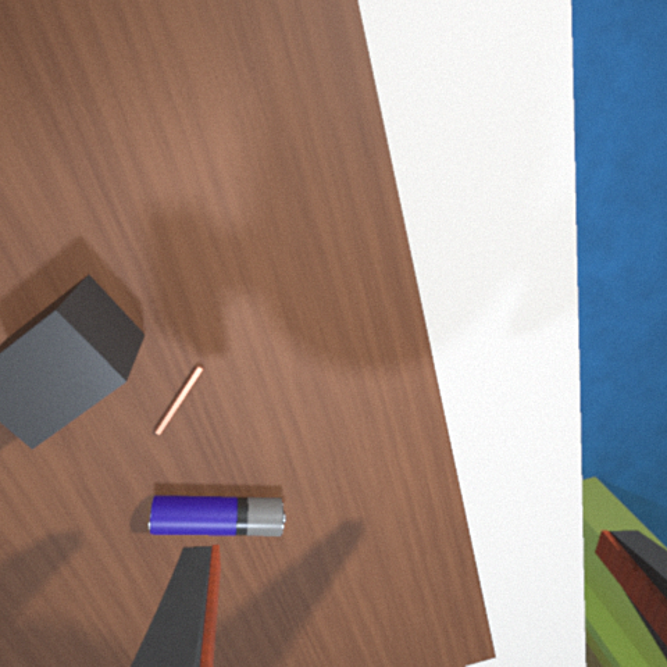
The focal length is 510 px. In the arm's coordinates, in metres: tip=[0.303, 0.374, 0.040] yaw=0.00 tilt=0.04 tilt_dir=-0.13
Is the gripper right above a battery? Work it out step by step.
Battery: pixel (217, 516)
Spot straight below the gripper: (349, 397)
Gap right in the image ≈ -0.051 m
Gap up in the image ≈ -0.041 m
Image right, in the arm's axes = (cos(yaw), sin(yaw)) = (cos(0.00), sin(0.00)) = (1.000, 0.000)
Image up, in the arm's axes = (-sin(yaw), cos(yaw)) = (0.000, 1.000)
Move = gap right × image right + gap up × image up = -0.051 × (1.000, 0.000) + (-0.041) × (0.000, 1.000) = (-0.051, -0.041) m
New position = tip + move = (0.303, 0.374) + (-0.051, -0.041) = (0.252, 0.333) m
Length of the move = √((-0.051)² + (-0.041)²) = 0.065 m
Lined up (within 0.02 m)? 0.065 ≥ 0.02, so no
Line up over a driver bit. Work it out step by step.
Driver bit: pixel (179, 399)
Spot straight below the gripper: (349, 397)
Gap right in the image ≈ -0.061 m
Gap up in the image ≈ 0.004 m
Image right, in the arm's axes = (cos(yaw), sin(yaw)) = (cos(0.00), sin(0.00)) = (1.000, 0.000)
Image up, in the arm's axes = (-sin(yaw), cos(yaw)) = (0.000, 1.000)
Move = gap right × image right + gap up × image up = -0.061 × (1.000, 0.000) + 0.004 × (0.000, 1.000) = (-0.061, 0.004) m
New position = tip + move = (0.303, 0.374) + (-0.061, 0.004) = (0.242, 0.378) m
Length of the move = √((-0.061)² + 0.004²) = 0.061 m
Lined up already (within 0.02 m)? 0.061 ≥ 0.02, so no
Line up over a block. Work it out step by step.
Block: pixel (57, 364)
Spot straight below the gripper: (349, 397)
Gap right in the image ≈ -0.089 m
Gap up in the image ≈ 0.035 m
Image right, in the arm's axes = (cos(yaw), sin(yaw)) = (cos(0.00), sin(0.00)) = (1.000, 0.000)
Image up, in the arm's axes = (-sin(yaw), cos(yaw)) = (0.000, 1.000)
Move = gap right × image right + gap up × image up = -0.089 × (1.000, 0.000) + 0.035 × (0.000, 1.000) = (-0.089, 0.035) m
New position = tip + move = (0.303, 0.374) + (-0.089, 0.035) = (0.214, 0.409) m
Length of the move = √((-0.089)² + 0.035²) = 0.096 m
Lined up already (within 0.02 m)? 0.096 ≥ 0.02, so no
